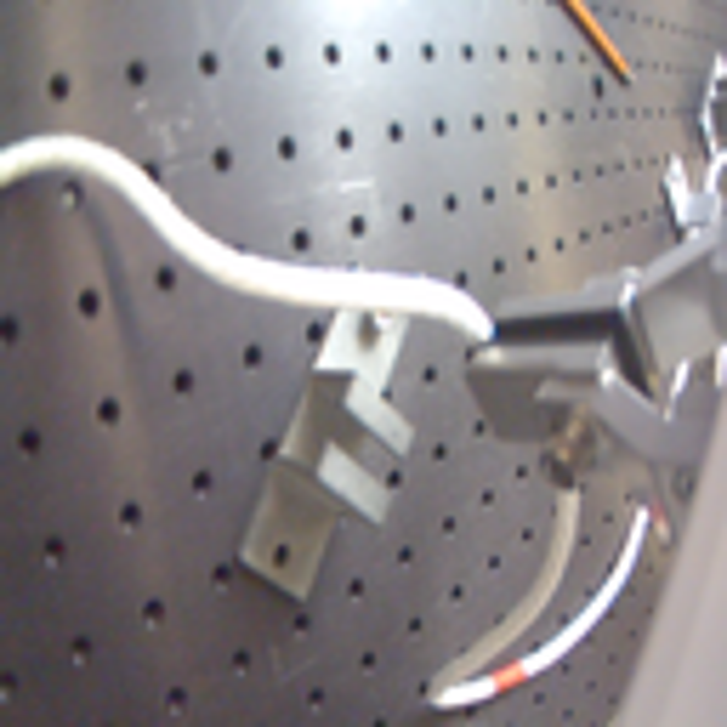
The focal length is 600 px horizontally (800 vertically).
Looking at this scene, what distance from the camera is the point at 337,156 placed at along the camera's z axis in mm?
210

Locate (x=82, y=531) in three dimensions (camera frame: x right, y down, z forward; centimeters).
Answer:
(-8.4, 3.6, 15.9)

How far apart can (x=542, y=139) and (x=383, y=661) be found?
20.0 cm

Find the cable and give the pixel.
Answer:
(286, 269)

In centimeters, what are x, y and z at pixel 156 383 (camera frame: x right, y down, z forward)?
(-6.4, 0.3, 17.3)

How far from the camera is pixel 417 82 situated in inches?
9.14

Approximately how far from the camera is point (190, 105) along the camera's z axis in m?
0.176

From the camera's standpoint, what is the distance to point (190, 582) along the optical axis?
180 millimetres

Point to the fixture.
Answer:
(343, 440)

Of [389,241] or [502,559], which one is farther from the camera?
[502,559]

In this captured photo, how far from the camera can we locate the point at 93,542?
0.161m

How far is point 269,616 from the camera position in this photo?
7.76 inches

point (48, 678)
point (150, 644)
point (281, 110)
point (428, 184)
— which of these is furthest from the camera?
point (428, 184)

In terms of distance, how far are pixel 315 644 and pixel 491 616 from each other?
0.318 ft

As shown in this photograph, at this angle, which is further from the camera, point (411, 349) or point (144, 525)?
point (411, 349)

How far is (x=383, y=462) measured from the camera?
0.225m

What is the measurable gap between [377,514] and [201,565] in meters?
0.058

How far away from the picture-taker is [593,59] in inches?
12.37

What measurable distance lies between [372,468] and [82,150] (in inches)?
5.20
